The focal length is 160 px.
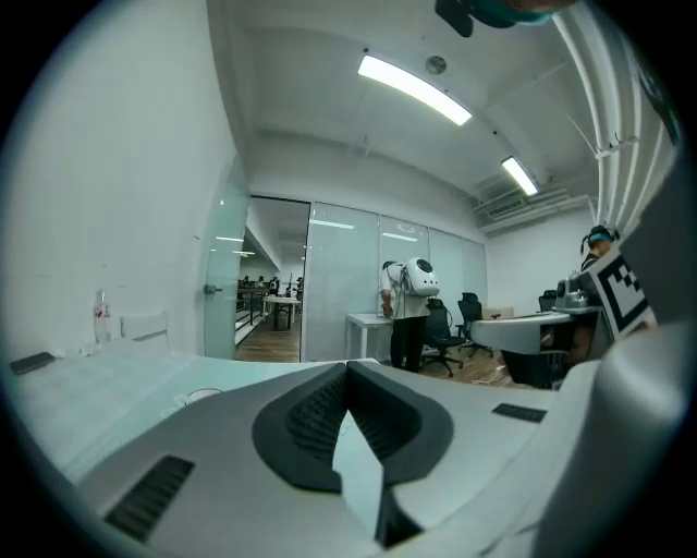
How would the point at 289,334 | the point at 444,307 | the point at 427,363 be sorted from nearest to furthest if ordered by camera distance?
the point at 427,363
the point at 444,307
the point at 289,334

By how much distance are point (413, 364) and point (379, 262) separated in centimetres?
145.4

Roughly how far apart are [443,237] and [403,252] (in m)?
1.204

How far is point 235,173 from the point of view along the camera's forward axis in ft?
4.437

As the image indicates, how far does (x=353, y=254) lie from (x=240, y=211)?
1542mm

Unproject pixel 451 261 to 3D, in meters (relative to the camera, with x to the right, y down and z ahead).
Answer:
(2.112, -0.332, 3.057)

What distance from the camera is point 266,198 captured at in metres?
1.986

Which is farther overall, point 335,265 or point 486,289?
point 486,289

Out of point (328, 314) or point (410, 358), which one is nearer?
point (410, 358)

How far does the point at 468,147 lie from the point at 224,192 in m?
3.476

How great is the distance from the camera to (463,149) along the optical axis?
1.993m

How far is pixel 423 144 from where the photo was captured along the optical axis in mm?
2062

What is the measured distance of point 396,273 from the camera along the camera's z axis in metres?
1.559

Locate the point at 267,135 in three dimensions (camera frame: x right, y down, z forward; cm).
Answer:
(-124.5, -217.5, 191.0)

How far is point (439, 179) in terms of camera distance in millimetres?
2941

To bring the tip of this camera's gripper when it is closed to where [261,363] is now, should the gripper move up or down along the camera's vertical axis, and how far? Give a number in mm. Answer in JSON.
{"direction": "down", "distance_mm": 268}

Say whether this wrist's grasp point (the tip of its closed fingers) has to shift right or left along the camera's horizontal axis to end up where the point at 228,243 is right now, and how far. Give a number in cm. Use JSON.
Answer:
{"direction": "left", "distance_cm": 124.7}

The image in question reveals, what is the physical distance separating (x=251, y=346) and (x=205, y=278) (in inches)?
72.30

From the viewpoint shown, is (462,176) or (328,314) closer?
(328,314)

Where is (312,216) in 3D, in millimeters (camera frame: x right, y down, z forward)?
(-500, -834, 2149)

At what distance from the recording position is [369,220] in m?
2.440

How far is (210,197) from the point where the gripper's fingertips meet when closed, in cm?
164.7

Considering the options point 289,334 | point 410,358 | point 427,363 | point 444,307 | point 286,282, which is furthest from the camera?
point 286,282

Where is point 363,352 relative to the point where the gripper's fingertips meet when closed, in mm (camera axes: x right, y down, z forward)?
(145, 735, 1515)

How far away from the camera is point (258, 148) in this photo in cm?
190.5

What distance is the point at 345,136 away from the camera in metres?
2.033

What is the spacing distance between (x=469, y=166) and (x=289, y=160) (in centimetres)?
316.1
